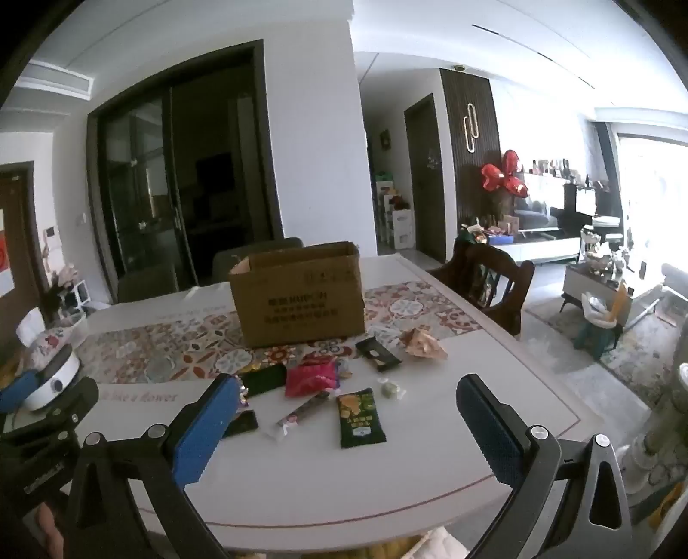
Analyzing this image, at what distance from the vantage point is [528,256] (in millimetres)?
2422

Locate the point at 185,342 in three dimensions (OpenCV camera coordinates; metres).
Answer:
(-0.379, 0.108, 0.527)

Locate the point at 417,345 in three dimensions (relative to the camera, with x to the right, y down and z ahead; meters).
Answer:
(0.104, 0.075, 0.384)

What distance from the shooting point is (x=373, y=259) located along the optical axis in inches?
37.66

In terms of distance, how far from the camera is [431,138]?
2689mm

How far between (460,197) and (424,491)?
9.307ft

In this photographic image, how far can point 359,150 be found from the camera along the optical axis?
151.5cm

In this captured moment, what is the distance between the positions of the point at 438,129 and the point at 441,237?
1320 millimetres

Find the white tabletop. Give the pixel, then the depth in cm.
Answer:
(430, 452), 24.5 cm

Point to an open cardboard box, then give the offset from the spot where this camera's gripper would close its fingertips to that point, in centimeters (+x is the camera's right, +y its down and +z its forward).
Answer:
(297, 297), offset (-8.8, -3.4, 31.8)

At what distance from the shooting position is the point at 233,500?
199mm

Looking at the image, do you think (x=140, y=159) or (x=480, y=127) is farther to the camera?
(x=480, y=127)

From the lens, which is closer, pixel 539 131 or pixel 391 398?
pixel 391 398

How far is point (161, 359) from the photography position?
1.532 ft

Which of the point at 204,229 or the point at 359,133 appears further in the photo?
the point at 204,229

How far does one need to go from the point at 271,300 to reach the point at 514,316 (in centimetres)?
57.1

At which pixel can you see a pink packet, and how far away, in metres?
(311, 379), 0.355 metres

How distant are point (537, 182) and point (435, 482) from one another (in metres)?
3.55

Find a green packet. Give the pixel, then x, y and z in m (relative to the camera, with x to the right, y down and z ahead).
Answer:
(360, 419), at (0.015, 0.149, 0.294)

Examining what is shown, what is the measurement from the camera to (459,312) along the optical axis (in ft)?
1.72

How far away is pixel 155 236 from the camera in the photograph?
1571mm
